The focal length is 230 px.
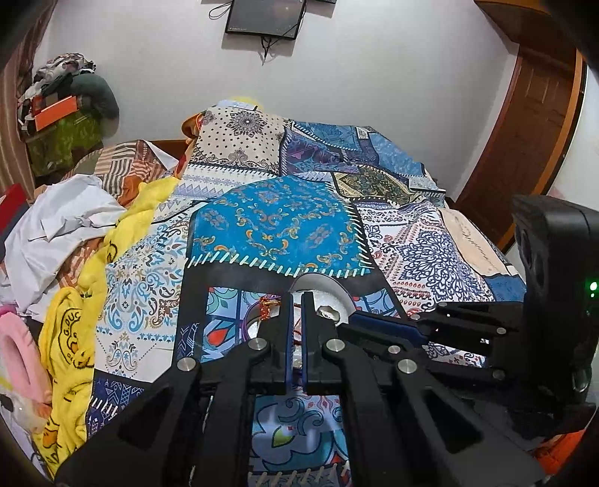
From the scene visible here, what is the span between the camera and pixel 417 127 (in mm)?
1462

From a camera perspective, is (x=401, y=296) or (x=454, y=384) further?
(x=401, y=296)

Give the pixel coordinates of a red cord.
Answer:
(297,332)

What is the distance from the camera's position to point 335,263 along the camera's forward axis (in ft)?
0.903

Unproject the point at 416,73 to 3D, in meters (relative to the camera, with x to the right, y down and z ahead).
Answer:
(0.814, -1.179, 1.133)

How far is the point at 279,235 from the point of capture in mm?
282

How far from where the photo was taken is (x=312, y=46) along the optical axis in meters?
0.989

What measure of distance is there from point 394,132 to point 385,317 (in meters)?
1.722

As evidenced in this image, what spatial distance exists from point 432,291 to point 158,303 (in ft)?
0.930

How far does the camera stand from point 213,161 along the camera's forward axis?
0.490 metres

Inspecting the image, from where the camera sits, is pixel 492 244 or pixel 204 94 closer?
pixel 492 244

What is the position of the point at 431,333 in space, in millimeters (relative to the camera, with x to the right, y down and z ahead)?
(85, 60, 123)

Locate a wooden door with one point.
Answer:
[524, 131]

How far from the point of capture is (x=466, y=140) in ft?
5.099

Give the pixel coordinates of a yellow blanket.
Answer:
[93,262]

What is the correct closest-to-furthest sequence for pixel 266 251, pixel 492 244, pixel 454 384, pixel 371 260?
pixel 454 384 → pixel 266 251 → pixel 371 260 → pixel 492 244

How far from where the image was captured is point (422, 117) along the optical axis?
1397mm

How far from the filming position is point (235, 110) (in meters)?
0.530

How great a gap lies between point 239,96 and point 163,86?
502mm

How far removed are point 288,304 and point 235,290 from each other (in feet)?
0.356
